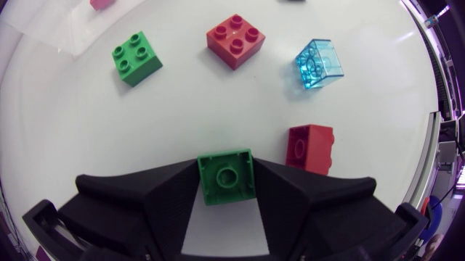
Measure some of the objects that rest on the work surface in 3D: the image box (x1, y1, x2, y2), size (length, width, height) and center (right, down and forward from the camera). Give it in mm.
1. transparent blue toy brick: [296, 39, 344, 89]; [32, 24, 31]; [67, -48, 111] mm
2. red toy brick: [206, 14, 265, 70]; [35, 34, 23]; [3, -65, 110] mm

